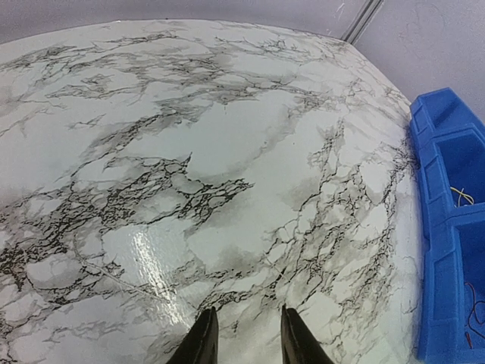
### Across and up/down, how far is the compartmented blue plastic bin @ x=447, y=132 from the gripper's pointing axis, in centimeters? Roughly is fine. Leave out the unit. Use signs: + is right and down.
[29, -4]

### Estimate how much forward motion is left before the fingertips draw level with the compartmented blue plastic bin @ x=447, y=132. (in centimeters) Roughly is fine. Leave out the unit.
24

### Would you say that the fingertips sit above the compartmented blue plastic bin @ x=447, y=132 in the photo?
no

